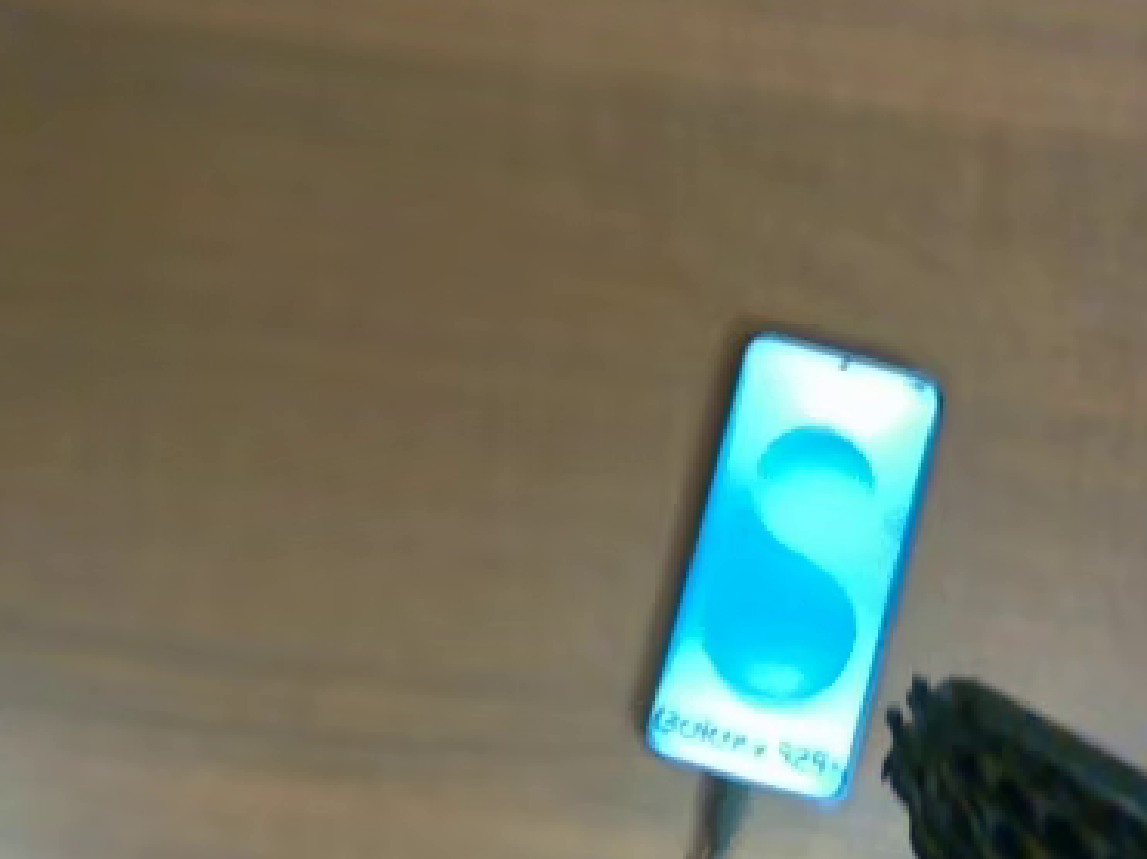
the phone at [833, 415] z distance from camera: 358 mm
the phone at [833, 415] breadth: 73 mm
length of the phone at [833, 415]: 156 mm
